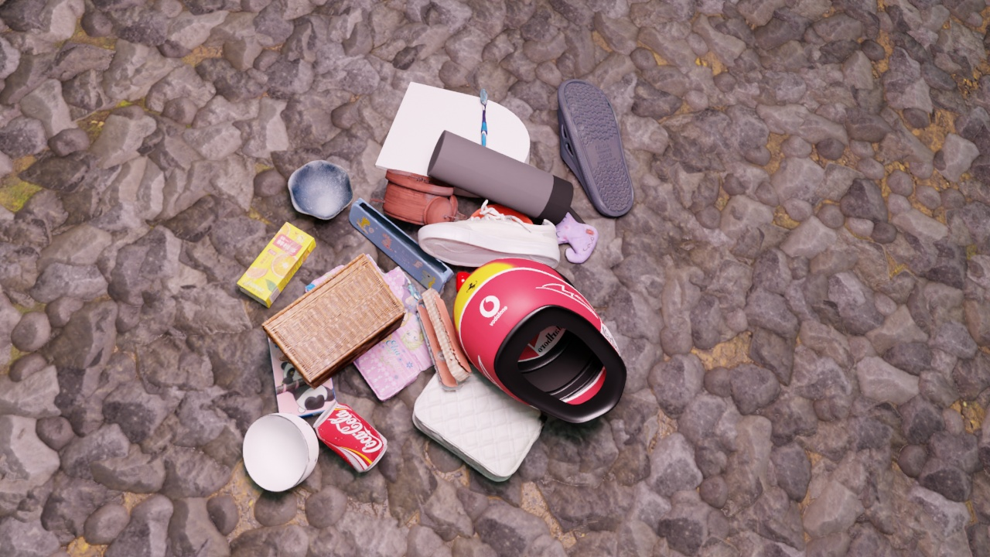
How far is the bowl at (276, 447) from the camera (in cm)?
106.0
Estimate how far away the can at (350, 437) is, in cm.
108.0
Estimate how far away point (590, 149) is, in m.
1.291
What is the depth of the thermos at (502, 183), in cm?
121.3
